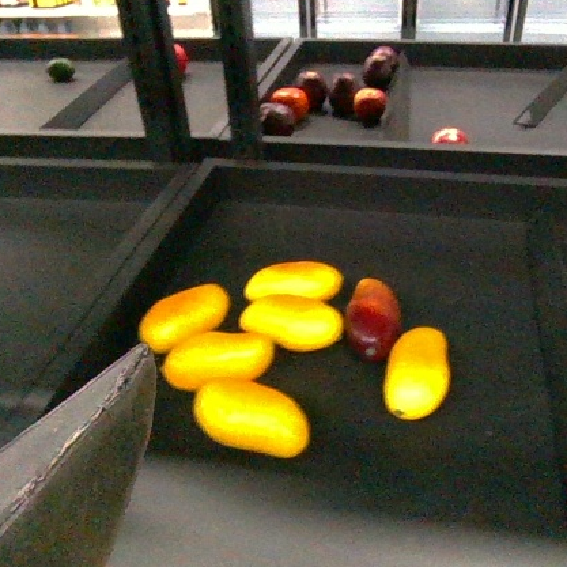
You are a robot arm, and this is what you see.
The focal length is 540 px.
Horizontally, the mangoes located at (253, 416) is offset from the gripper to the left.
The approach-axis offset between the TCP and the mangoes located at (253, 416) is 29.1 cm.
